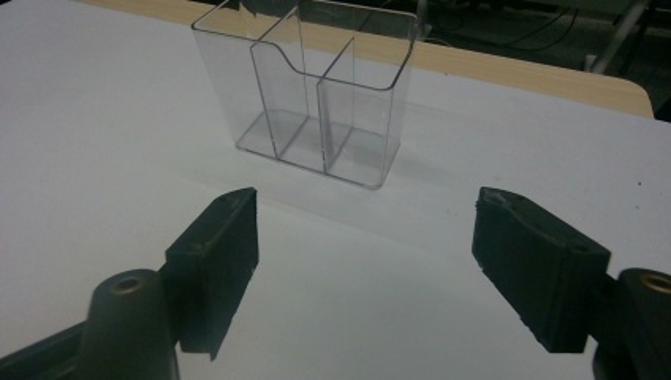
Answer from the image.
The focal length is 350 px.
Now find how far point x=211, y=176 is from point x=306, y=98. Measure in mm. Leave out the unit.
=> 104
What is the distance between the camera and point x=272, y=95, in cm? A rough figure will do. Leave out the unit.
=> 22
